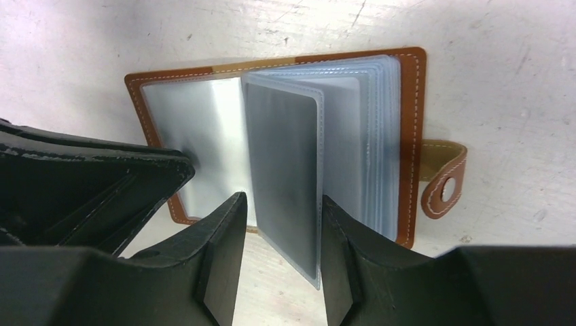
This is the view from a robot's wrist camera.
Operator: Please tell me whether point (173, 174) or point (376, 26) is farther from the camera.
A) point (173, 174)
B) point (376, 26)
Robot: A)
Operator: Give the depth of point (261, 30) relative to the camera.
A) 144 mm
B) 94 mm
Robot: A)
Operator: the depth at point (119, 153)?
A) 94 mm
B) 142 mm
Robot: B)
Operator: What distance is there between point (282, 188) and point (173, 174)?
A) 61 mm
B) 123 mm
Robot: A)
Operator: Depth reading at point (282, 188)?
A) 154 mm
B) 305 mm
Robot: A)
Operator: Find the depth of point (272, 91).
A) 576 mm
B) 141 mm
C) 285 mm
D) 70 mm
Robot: B)
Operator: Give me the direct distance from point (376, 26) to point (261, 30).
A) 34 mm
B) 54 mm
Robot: B)
